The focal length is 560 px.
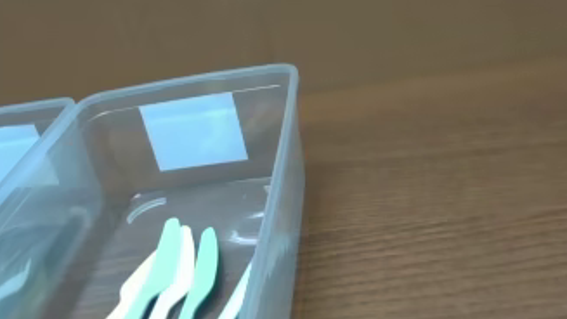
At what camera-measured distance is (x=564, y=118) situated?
490mm

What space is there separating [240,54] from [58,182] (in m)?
0.274

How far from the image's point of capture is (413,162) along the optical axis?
18.79 inches

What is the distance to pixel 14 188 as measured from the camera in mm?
365

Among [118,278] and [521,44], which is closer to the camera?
[118,278]

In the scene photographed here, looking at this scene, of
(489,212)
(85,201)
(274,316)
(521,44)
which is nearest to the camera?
(274,316)

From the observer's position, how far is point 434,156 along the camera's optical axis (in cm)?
47.9

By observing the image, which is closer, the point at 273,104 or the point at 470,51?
the point at 273,104

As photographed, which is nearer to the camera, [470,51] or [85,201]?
[85,201]

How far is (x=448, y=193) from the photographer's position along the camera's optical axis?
432 millimetres

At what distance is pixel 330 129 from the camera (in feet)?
1.835

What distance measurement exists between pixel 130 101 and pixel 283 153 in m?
0.185

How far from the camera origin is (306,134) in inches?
22.02

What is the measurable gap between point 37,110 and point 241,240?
21.5 cm

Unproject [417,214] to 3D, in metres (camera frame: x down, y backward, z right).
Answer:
(0.041, -0.418, 0.099)

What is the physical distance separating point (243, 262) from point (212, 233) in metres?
0.039

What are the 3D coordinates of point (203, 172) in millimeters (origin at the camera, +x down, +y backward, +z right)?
(12, -494, -70)

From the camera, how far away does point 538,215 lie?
0.390m

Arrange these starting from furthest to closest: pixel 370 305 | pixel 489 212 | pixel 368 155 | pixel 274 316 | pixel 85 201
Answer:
pixel 368 155 > pixel 85 201 > pixel 489 212 > pixel 370 305 > pixel 274 316

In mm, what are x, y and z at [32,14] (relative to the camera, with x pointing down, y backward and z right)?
(-158, -621, -276)

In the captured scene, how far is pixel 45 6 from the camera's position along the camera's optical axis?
615 mm

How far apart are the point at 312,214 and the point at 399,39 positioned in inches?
10.05

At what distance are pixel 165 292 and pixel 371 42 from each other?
1.177ft
